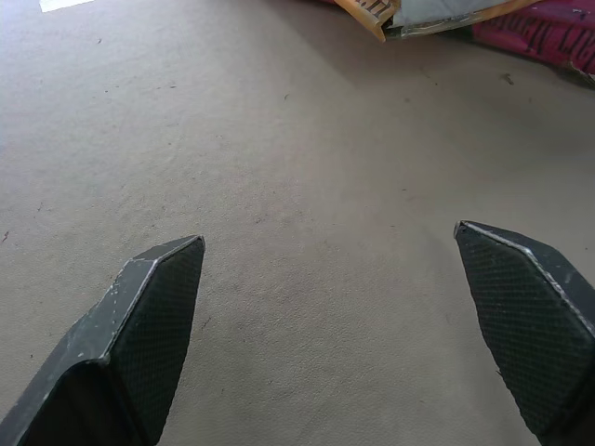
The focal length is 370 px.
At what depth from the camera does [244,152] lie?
0.142 meters

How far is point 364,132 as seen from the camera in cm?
14.9

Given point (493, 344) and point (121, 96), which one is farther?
point (121, 96)

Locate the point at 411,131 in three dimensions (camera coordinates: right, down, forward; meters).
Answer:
(0.046, -0.038, 0.149)

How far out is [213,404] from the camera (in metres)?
0.092

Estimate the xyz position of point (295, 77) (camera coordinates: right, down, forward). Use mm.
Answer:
(-1, -68, 169)

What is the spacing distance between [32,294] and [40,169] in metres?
0.052

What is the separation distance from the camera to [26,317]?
0.104m

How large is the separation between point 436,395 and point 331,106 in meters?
0.117

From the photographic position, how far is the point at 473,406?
92 millimetres

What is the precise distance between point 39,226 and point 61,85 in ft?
0.260

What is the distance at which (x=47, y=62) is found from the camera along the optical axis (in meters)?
0.174

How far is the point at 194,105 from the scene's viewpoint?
0.516ft

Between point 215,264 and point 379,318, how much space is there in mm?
52

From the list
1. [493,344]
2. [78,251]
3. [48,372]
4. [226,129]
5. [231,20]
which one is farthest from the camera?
[231,20]

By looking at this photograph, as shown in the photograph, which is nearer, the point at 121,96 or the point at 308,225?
the point at 308,225

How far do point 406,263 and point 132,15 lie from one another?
19.8 cm

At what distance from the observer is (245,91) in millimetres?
163

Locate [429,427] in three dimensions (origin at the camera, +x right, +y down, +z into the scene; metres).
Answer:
(0.033, 0.051, 0.090)

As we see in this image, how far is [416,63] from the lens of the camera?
0.180 meters

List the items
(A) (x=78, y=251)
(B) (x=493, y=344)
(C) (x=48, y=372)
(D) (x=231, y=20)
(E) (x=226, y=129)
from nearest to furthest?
1. (C) (x=48, y=372)
2. (B) (x=493, y=344)
3. (A) (x=78, y=251)
4. (E) (x=226, y=129)
5. (D) (x=231, y=20)

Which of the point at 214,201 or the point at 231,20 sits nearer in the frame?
the point at 214,201

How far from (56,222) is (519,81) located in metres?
0.204
